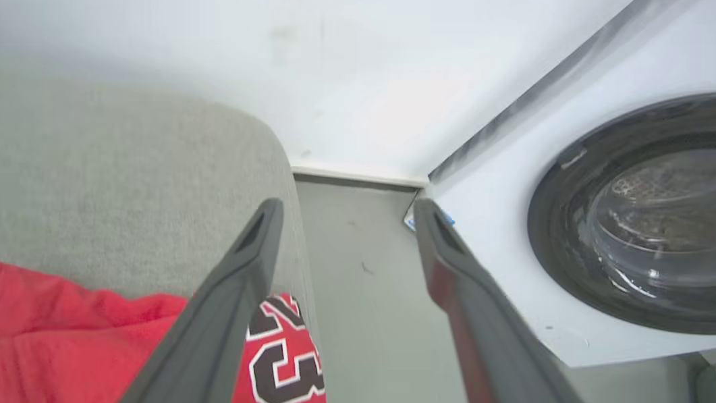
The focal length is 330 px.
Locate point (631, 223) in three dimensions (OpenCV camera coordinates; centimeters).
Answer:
(50.0, 4.0, 61.0)

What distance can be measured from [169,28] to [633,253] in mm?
875

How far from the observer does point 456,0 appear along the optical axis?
46.4 centimetres

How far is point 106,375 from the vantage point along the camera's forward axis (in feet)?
0.537

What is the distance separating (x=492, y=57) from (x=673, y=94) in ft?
0.846

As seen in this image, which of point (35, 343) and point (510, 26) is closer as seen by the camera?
point (35, 343)

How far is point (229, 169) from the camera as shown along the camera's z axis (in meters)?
0.318

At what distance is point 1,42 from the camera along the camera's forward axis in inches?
14.49

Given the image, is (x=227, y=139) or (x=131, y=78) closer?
(x=227, y=139)

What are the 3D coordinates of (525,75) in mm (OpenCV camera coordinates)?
(316, -239, 623)

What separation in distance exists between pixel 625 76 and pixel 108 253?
0.649 meters

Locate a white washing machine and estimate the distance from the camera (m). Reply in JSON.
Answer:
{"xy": [621, 206], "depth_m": 0.595}

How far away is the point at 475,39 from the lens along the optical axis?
1.736 feet

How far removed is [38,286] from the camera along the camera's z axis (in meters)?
0.172

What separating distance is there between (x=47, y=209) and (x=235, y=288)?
237 mm

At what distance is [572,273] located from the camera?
708 millimetres

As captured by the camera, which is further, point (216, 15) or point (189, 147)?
point (216, 15)

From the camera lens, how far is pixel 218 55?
0.459 m
